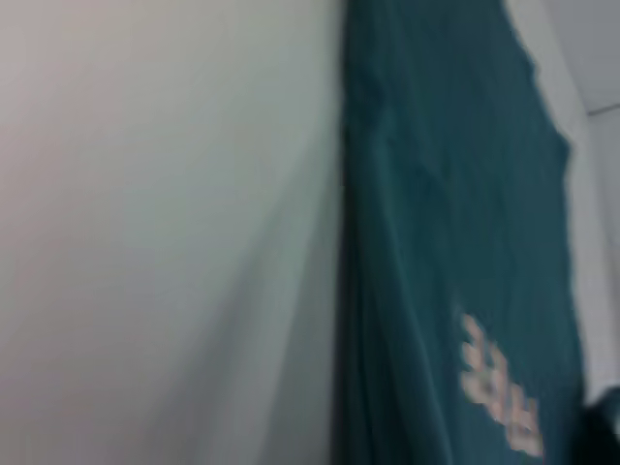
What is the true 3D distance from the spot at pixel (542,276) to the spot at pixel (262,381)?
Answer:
Approximately 44.8 cm.
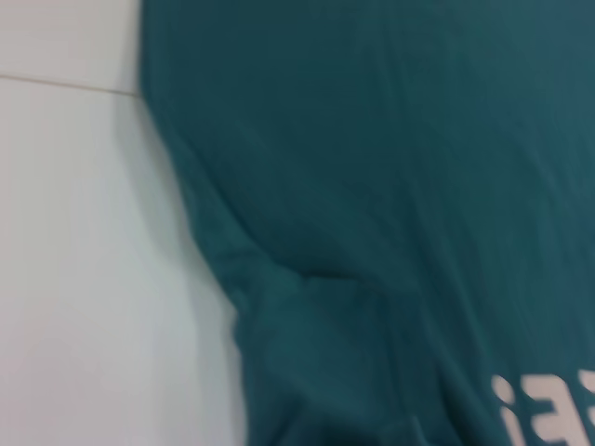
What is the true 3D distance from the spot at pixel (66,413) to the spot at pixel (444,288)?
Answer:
Approximately 19.7 cm.
